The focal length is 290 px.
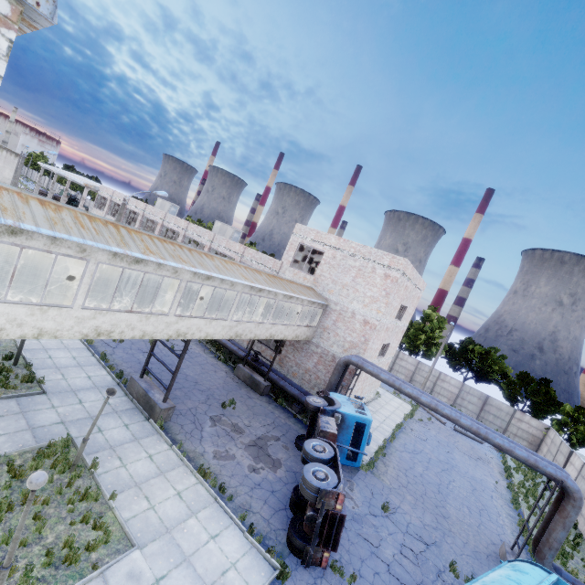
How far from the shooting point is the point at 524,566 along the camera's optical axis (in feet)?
34.3

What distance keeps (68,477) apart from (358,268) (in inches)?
729

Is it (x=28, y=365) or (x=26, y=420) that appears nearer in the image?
(x=26, y=420)

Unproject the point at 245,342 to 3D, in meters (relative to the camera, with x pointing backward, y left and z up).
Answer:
(-25.34, 4.08, -4.32)

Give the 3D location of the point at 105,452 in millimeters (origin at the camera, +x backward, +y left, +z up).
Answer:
(-10914, 6975, -5986)

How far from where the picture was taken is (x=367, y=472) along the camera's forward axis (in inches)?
656

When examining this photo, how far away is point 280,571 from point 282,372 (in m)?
14.4

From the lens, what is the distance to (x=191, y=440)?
43.9ft

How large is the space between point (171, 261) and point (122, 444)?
25.0ft

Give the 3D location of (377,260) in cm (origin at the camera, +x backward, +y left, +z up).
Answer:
(-2059, -595, 222)

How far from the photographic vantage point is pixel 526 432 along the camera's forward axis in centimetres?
3422

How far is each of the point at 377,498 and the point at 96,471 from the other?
12.7 m

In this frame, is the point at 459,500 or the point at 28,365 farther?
the point at 459,500

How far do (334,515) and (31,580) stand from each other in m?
8.04

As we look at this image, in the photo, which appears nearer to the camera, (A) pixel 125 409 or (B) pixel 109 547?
(B) pixel 109 547

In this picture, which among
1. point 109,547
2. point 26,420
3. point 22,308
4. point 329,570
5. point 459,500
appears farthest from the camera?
point 459,500

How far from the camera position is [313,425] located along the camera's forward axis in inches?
627

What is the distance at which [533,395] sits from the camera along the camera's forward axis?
35844mm

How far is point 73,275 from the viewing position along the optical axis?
1134 cm

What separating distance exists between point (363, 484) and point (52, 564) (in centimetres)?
1307

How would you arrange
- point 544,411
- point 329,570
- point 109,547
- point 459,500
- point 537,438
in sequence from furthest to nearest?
1. point 544,411
2. point 537,438
3. point 459,500
4. point 329,570
5. point 109,547

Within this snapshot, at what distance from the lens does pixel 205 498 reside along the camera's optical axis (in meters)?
10.8

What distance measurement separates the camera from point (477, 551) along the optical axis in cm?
1404
